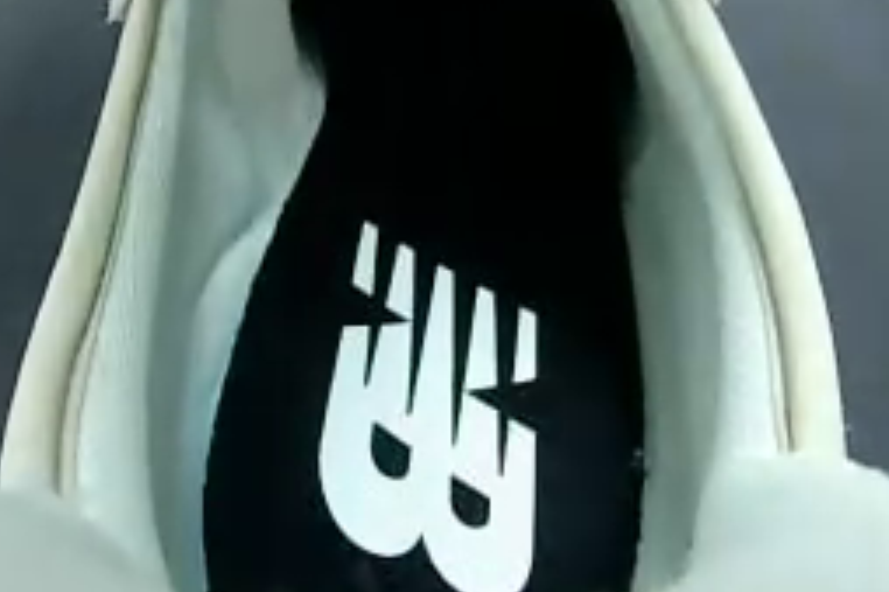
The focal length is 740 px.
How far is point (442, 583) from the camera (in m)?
0.086
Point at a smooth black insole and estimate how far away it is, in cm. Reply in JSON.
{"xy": [428, 422], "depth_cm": 10.0}
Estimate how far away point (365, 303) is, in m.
0.111
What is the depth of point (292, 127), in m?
0.128
